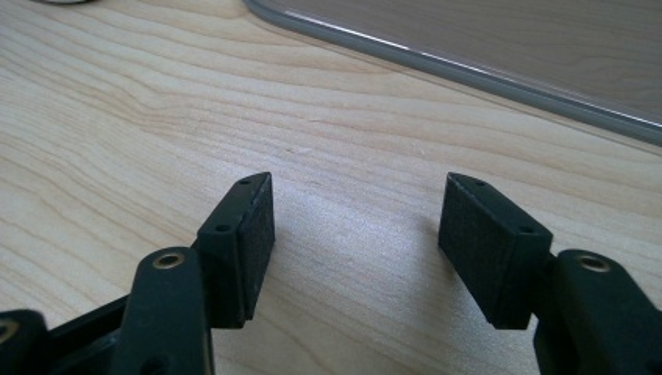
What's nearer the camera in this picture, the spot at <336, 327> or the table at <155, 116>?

the spot at <336, 327>

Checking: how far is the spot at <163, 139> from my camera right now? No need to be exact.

5 inches

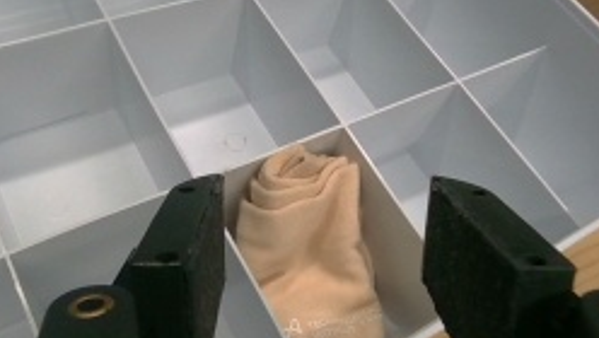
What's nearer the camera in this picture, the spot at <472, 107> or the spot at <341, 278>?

the spot at <341, 278>

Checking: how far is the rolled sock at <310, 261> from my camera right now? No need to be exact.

8 inches

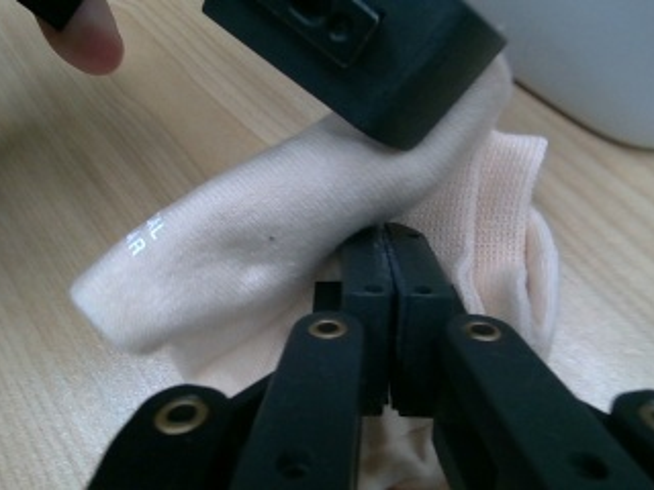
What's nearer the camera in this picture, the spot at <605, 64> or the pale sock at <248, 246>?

the pale sock at <248, 246>

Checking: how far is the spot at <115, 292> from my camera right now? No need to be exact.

3 inches

